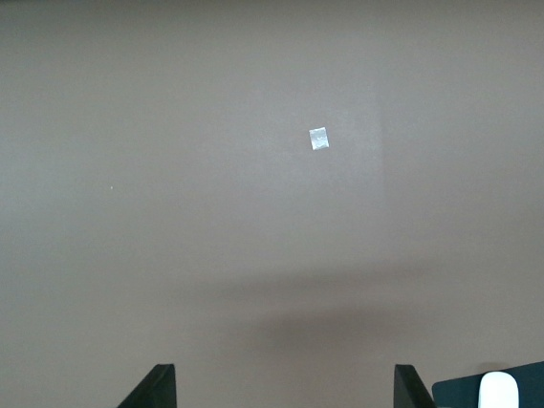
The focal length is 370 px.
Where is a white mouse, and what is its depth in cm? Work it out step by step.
Location: (497, 404)
Opposite edges: (478, 406), (518, 406)
Size in pixels = 518 − 478 = 40 px
Physical size ≈ 5.8 cm
Distance = focal length × physical size ÷ size in pixels = 370 × 5.8 ÷ 40 = 53.6 cm
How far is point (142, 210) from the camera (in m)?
0.575
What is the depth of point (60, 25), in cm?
55.1
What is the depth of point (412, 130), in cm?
54.8
